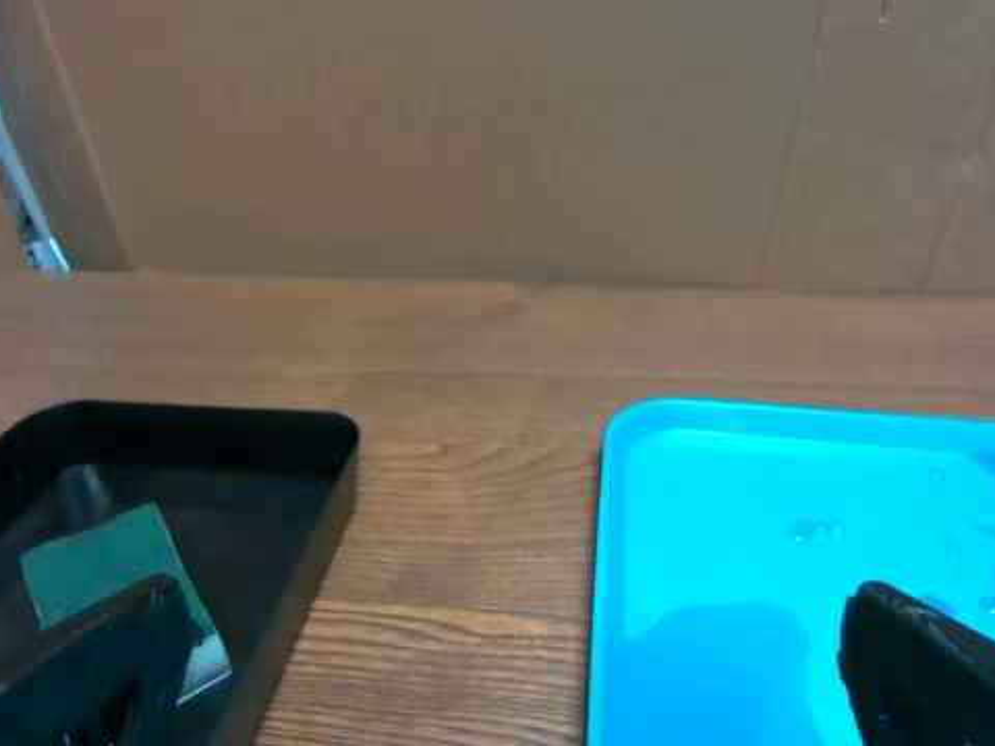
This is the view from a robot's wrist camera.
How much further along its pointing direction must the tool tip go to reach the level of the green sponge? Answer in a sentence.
For the fingertips to be even with the green sponge, the arm must advance 144 mm.
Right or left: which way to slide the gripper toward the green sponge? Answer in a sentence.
Aligning the TCP with the green sponge requires a shift to the left.
